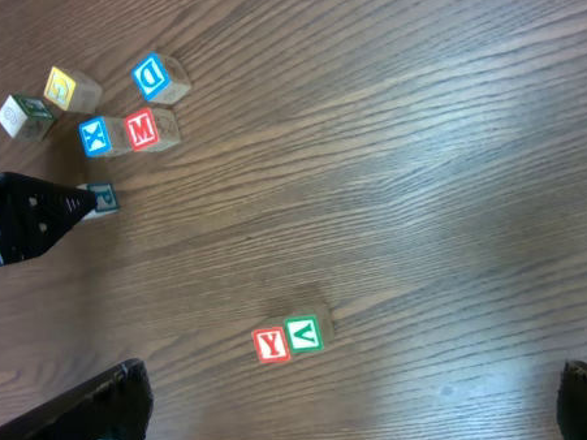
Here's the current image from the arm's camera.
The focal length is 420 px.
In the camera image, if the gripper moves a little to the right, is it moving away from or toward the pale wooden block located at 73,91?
away from

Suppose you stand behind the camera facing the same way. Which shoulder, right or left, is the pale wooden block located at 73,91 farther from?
right

